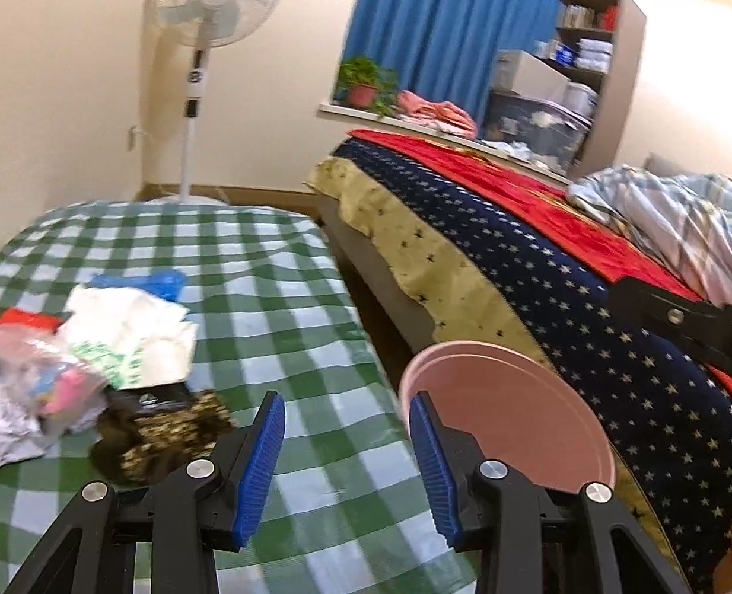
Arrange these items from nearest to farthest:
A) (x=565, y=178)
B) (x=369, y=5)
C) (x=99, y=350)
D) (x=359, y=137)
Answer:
(x=99, y=350) → (x=359, y=137) → (x=369, y=5) → (x=565, y=178)

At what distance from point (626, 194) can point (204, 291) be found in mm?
1007

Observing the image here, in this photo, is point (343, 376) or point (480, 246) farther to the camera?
point (480, 246)

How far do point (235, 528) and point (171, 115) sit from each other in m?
1.574

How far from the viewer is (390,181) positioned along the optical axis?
2.626 feet

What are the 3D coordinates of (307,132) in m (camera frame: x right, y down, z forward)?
(-0.249, -0.723, 1.476)

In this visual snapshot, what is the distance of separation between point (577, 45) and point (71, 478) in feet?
10.821

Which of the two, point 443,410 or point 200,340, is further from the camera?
point 443,410

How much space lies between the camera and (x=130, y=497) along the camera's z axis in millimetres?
63

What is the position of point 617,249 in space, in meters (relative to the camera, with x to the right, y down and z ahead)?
(0.408, -0.080, 0.488)

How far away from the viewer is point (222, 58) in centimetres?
114.1

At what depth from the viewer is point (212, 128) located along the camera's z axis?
1.291 metres

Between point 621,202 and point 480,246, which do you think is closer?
point 480,246

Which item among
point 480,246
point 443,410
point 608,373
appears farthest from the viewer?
point 480,246

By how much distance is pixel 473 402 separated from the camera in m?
0.430

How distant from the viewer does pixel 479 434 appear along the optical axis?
0.442m

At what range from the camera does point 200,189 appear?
1.390m

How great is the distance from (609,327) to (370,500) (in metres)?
0.318

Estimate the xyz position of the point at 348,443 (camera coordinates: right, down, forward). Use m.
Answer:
(-0.011, 0.101, 0.238)

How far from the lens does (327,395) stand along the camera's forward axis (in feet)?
0.894

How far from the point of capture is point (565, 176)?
7.145 ft

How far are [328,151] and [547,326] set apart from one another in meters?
1.399

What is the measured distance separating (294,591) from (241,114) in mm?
1555
